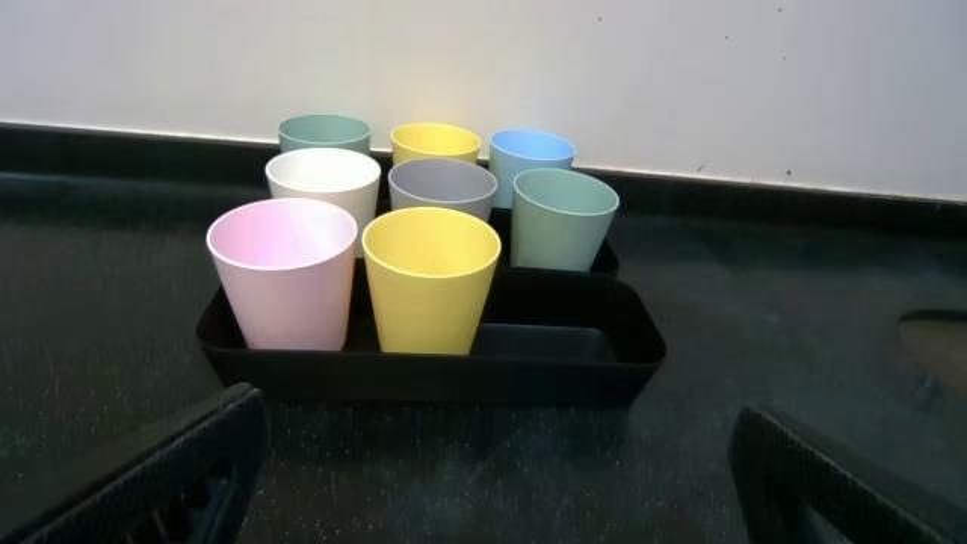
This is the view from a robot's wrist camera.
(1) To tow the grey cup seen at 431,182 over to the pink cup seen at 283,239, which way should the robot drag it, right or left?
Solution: left
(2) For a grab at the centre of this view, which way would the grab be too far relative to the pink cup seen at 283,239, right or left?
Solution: right
